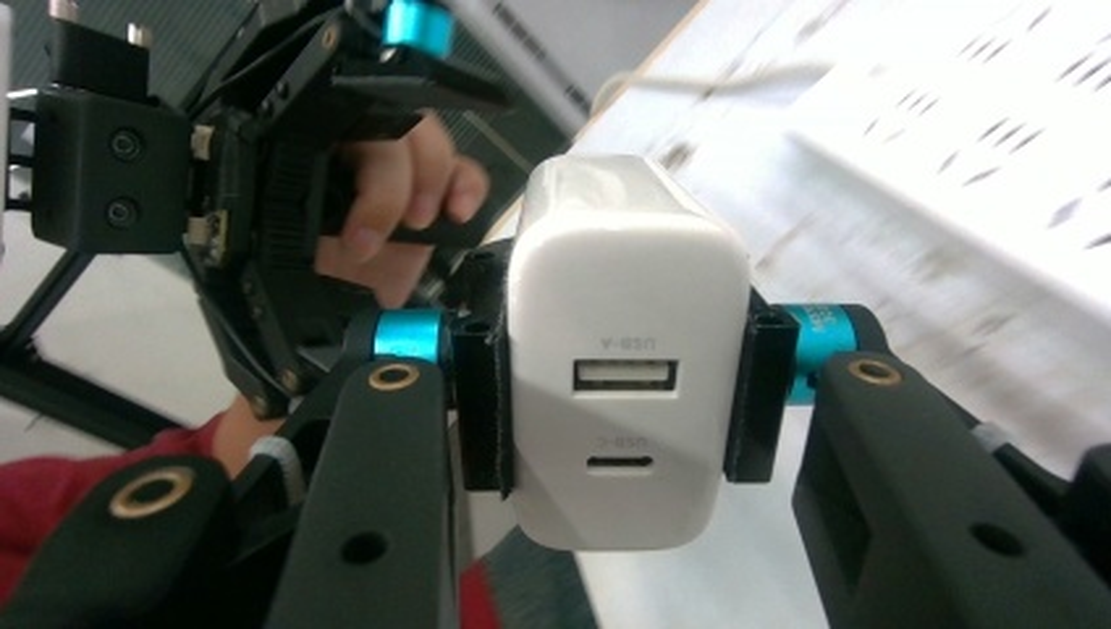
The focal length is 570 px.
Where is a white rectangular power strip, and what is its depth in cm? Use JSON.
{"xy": [970, 124], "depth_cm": 17.9}
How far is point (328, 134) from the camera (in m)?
0.16
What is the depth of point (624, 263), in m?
0.08
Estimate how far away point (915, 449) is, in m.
0.06
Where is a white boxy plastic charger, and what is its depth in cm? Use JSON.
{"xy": [627, 292], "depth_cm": 7.8}
